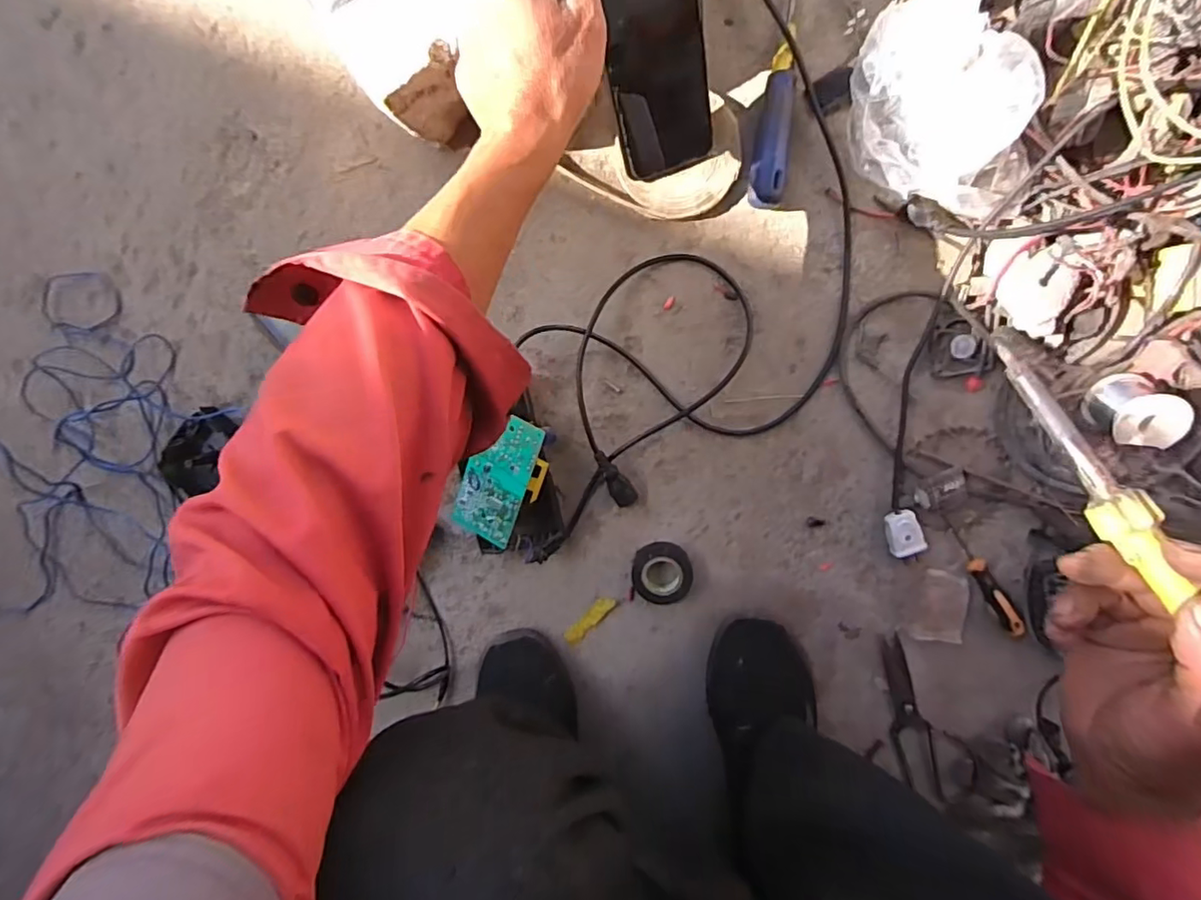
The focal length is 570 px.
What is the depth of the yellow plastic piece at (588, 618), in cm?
60.6
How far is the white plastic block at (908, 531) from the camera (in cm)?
56.5
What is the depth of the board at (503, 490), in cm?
54.2
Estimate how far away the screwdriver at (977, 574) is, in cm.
56.7
